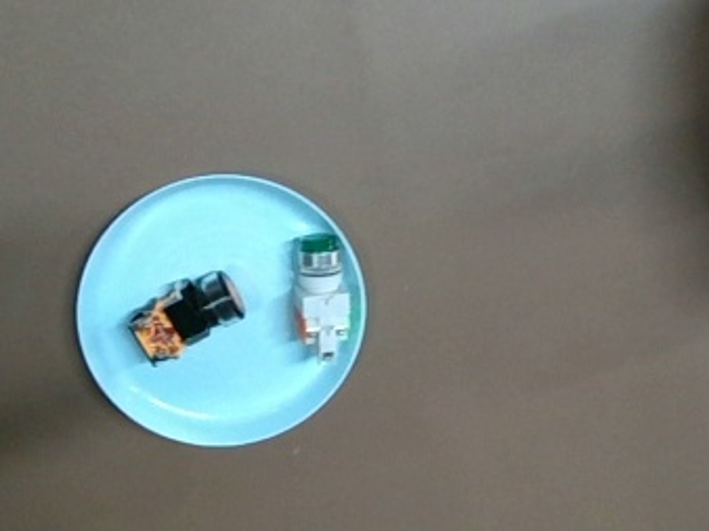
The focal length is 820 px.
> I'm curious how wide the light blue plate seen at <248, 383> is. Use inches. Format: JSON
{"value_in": 7.3}
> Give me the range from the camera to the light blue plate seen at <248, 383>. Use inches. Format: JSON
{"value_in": 21.9}
